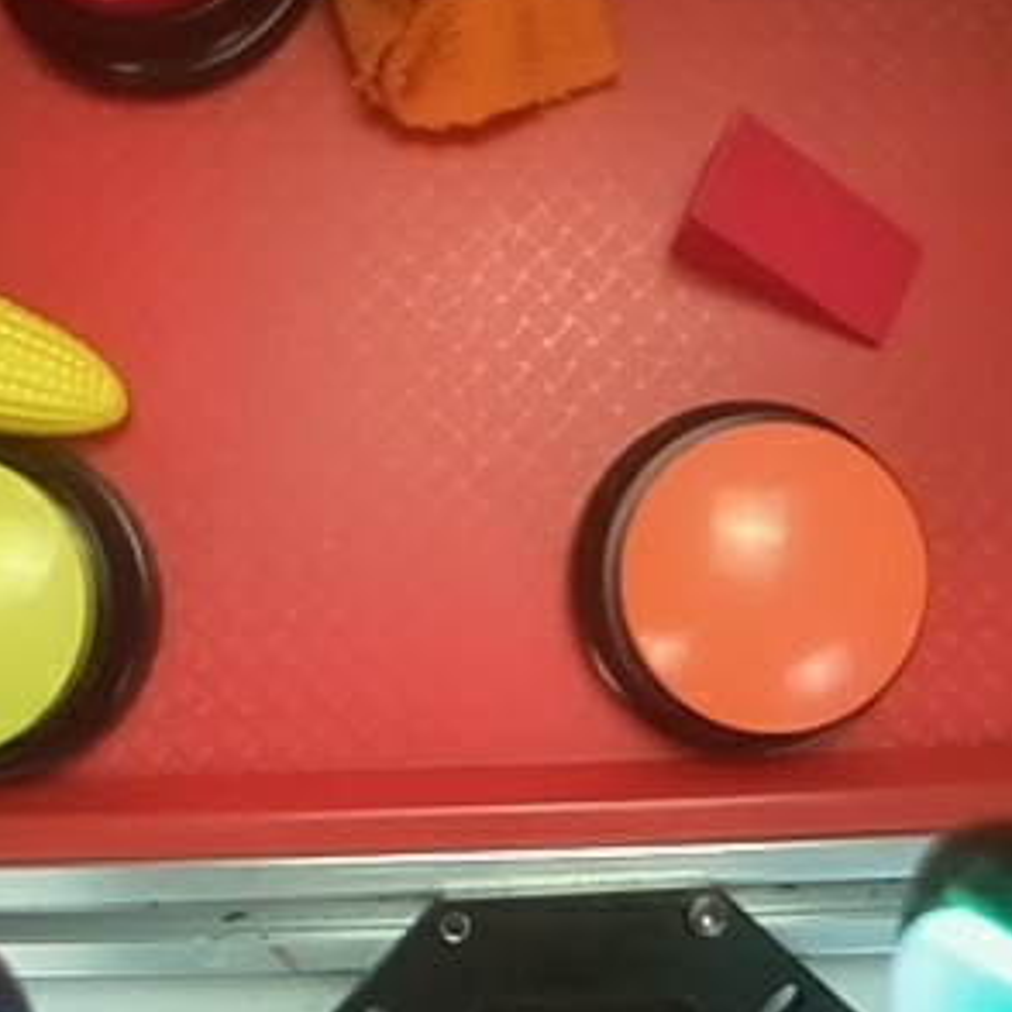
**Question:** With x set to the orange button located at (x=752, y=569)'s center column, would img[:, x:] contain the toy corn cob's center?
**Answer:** No.

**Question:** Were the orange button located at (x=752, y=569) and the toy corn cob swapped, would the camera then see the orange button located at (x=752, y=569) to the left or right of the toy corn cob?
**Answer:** Left.

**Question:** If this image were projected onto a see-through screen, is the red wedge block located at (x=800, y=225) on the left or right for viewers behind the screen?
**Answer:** Left.

